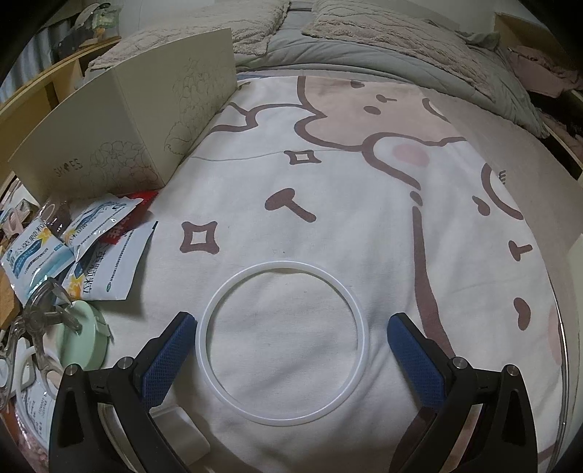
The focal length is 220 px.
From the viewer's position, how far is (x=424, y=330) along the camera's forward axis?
0.095 metres

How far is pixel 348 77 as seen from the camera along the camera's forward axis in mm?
430

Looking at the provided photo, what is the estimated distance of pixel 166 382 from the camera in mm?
67

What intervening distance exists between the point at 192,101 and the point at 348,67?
53.9cm

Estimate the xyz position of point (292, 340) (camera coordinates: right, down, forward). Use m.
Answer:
(0.000, 0.041, 0.096)

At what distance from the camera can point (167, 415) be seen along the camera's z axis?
0.072 meters

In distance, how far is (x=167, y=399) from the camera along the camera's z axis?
0.077 metres

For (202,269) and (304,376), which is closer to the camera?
(304,376)

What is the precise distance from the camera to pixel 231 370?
8.8cm

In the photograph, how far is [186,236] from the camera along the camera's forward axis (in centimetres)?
13.1

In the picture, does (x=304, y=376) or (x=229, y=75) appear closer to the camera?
(x=304, y=376)

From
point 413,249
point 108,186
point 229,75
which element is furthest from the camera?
point 229,75

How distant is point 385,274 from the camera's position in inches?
4.47

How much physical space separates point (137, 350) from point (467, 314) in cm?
18.3

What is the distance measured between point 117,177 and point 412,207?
24.6cm

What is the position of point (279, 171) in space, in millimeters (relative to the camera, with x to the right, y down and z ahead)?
(-11, -60, 166)

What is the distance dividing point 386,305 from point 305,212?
0.074 m
